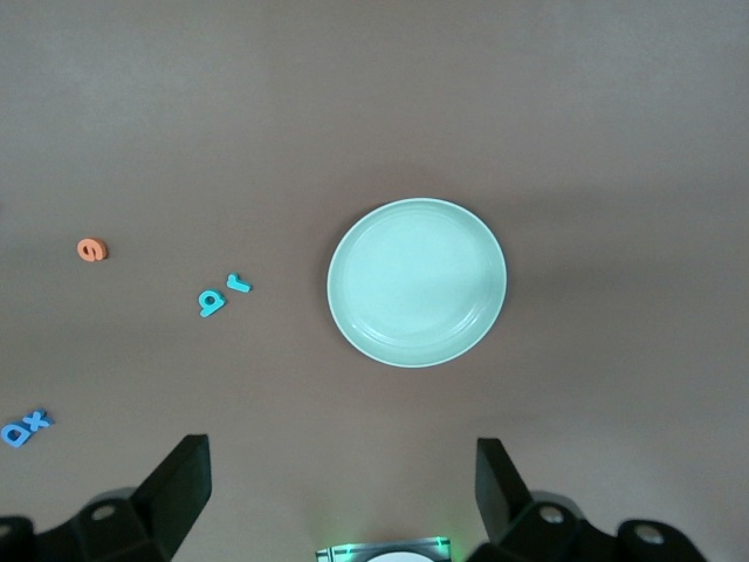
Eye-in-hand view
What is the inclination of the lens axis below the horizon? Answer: 71°
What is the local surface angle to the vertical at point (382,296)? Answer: 89°
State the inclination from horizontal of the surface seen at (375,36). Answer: 0°
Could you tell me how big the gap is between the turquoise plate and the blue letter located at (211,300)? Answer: 0.119 meters
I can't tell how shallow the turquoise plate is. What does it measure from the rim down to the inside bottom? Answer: 0.021 meters
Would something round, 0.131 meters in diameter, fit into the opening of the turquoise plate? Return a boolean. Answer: true
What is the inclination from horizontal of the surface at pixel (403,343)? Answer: 23°
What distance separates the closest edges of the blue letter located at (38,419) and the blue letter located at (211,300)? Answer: 0.242 meters
